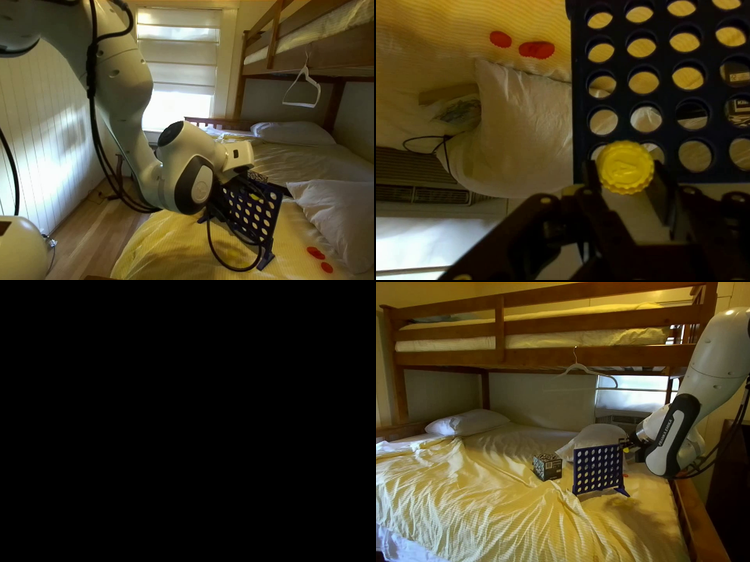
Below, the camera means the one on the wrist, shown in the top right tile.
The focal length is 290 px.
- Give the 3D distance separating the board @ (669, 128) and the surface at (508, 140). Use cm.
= 35.7
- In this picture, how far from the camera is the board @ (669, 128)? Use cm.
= 21.8
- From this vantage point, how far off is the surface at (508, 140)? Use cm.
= 52.5
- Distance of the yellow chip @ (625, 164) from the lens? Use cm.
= 16.1
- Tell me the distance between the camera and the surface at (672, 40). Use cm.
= 23.7
